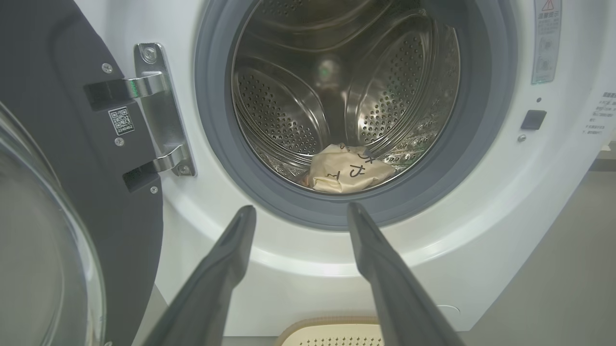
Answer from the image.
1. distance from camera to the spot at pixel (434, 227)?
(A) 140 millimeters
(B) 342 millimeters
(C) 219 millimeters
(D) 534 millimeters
(B) 342 millimeters
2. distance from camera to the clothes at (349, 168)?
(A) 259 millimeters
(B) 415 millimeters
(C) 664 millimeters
(B) 415 millimeters
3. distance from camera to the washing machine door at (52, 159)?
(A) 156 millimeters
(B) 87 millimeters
(A) 156 millimeters
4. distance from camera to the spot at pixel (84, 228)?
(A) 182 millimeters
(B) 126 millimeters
(A) 182 millimeters
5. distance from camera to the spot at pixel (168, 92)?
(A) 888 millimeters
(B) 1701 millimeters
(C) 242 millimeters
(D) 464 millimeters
(C) 242 millimeters
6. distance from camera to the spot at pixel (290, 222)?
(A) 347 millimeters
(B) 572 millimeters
(A) 347 millimeters
